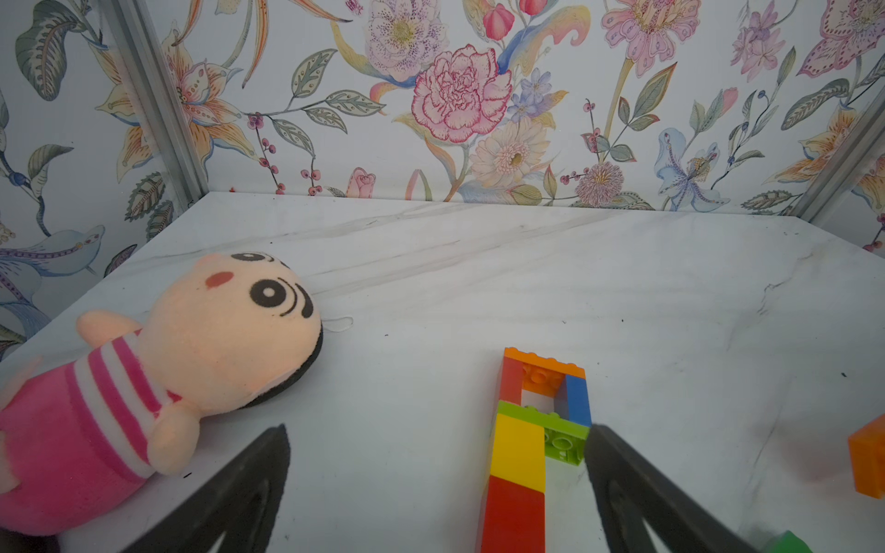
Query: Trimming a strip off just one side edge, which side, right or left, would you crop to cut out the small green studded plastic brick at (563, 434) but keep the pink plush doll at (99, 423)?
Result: right
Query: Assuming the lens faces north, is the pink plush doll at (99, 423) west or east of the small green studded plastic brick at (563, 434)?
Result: west
